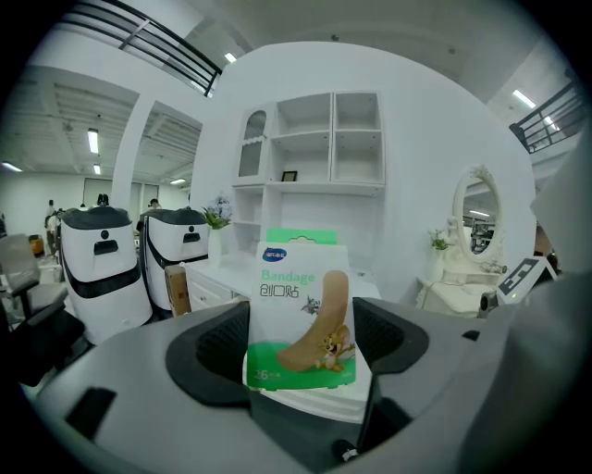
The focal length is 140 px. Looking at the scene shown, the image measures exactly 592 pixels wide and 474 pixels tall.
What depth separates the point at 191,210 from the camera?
1044 mm

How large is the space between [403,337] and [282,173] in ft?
3.789

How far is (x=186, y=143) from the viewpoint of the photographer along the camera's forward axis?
6.892 feet

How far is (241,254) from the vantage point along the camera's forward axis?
40.89 inches

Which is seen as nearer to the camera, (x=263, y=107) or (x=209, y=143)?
(x=263, y=107)

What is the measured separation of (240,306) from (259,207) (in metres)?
1.123

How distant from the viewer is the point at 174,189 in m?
3.688

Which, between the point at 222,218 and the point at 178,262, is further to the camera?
the point at 178,262

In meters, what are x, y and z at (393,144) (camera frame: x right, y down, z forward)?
(0.688, -0.643, 0.775)

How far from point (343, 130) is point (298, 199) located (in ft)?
1.877

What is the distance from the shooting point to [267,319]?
0.081 m

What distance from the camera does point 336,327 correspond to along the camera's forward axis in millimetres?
81

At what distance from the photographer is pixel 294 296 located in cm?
8.9

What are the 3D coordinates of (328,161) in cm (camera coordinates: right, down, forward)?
(17.8, -41.1, 71.9)

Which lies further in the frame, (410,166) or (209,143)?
(209,143)

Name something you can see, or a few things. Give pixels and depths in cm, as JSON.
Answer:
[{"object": "bandage box", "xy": [302, 324], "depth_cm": 8.1}]

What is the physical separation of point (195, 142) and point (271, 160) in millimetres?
2626

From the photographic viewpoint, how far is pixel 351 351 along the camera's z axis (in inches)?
2.83
